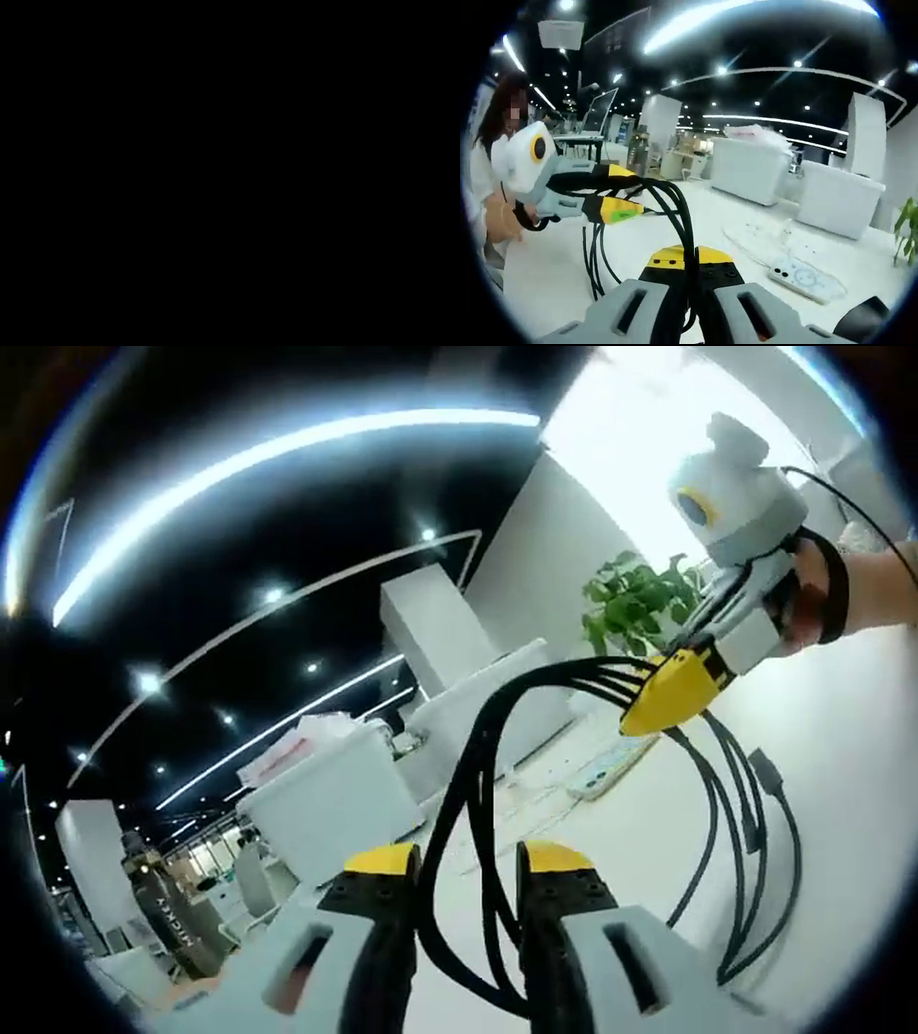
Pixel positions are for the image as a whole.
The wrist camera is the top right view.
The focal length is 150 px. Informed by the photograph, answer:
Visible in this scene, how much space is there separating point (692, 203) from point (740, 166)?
311 millimetres

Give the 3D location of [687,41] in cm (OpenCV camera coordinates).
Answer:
(-17.5, -255.4, 214.4)

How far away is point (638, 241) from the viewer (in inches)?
10.48

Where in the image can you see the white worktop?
(553, 265)

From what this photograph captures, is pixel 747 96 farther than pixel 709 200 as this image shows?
Yes

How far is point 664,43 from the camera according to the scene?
225.8 centimetres

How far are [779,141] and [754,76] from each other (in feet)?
10.584

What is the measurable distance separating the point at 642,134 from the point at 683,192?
31.6 cm

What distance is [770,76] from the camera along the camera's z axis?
2646 millimetres

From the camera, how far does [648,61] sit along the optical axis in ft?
9.629

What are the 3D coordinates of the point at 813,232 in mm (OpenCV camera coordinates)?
(420, 218, 394)

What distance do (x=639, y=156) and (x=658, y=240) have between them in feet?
0.938

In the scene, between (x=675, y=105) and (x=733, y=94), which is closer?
(x=733, y=94)

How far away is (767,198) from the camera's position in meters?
0.629

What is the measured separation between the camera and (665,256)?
3.27 inches

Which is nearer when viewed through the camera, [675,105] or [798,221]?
[798,221]

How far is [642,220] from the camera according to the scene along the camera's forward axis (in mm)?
352

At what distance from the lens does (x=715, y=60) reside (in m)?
2.628
